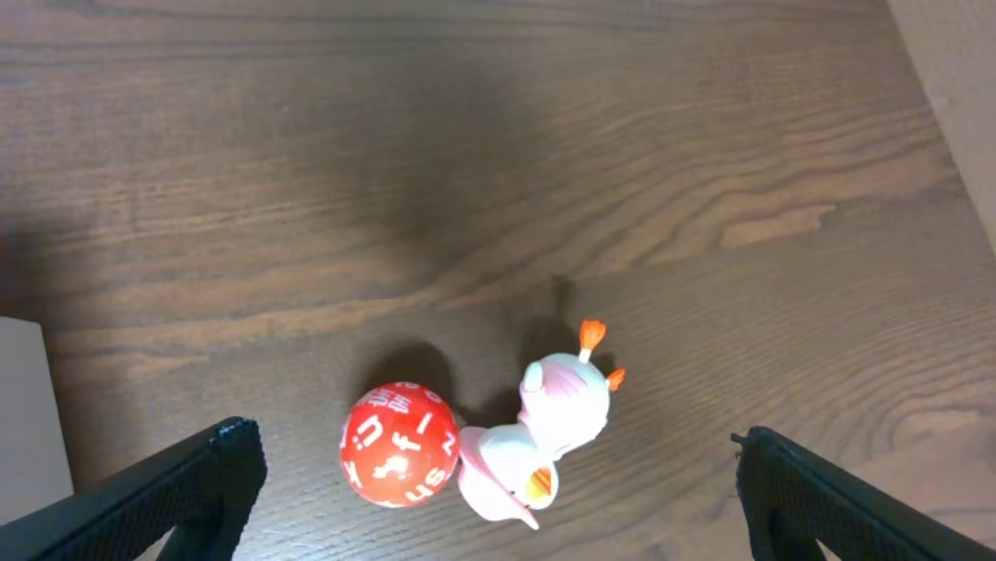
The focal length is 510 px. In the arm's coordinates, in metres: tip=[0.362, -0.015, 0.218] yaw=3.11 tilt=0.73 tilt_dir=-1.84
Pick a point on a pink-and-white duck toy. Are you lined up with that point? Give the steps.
Pink-and-white duck toy: pixel (509, 452)
Going straight down, the gripper lands at: (425, 437)
Offset right in the picture ~ 0.048 m
Offset up in the picture ~ -0.007 m
Picture right, in the arm's axes = (cos(yaw), sin(yaw)) = (cos(3.11), sin(3.11)) = (-1.000, 0.032)
Picture up, in the arm's axes = (-sin(yaw), cos(yaw)) = (-0.032, -1.000)
Move = offset right * picture right + offset up * picture up = 0.048 * (-1.000, 0.032) + (-0.007) * (-0.032, -1.000) = (-0.048, 0.009) m
New position = tip + move = (0.362, -0.015) + (-0.048, 0.009) = (0.314, -0.006) m
Length of the move = sqrt((-0.048)**2 + 0.009**2) = 0.049 m
Lined up (within 0.02 m)? 0.049 >= 0.02, so no
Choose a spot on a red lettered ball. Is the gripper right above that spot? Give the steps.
Red lettered ball: pixel (399, 444)
Going straight down, the gripper lands at: (425, 437)
Offset right in the picture ~ -0.012 m
Offset up in the picture ~ -0.003 m
Picture right, in the arm's axes = (cos(yaw), sin(yaw)) = (cos(3.11), sin(3.11)) = (-1.000, 0.032)
Picture up, in the arm's axes = (-sin(yaw), cos(yaw)) = (-0.032, -1.000)
Move = offset right * picture right + offset up * picture up = -0.012 * (-1.000, 0.032) + (-0.003) * (-0.032, -1.000) = (0.012, 0.003) m
New position = tip + move = (0.362, -0.015) + (0.012, 0.003) = (0.374, -0.012) m
Length of the move = sqrt(0.012**2 + 0.003**2) = 0.012 m
Lined up (within 0.02 m)? 0.012 < 0.02, so yes
